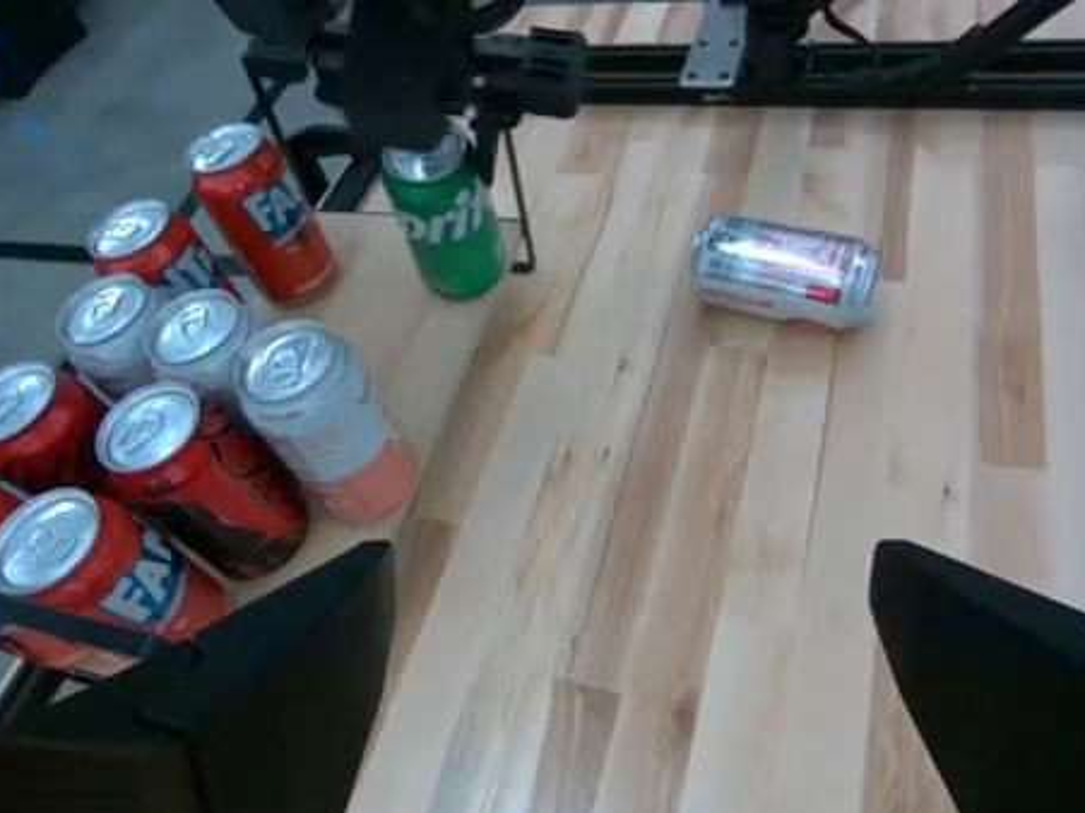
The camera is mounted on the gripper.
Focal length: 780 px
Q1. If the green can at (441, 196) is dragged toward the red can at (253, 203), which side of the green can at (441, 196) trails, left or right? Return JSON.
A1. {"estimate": "right"}

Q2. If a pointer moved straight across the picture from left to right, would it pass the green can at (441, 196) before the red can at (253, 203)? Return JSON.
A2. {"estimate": "no"}

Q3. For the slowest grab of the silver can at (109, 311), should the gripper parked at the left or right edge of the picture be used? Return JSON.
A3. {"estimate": "right"}

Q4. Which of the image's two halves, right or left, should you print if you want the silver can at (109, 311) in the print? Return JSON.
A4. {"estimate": "left"}

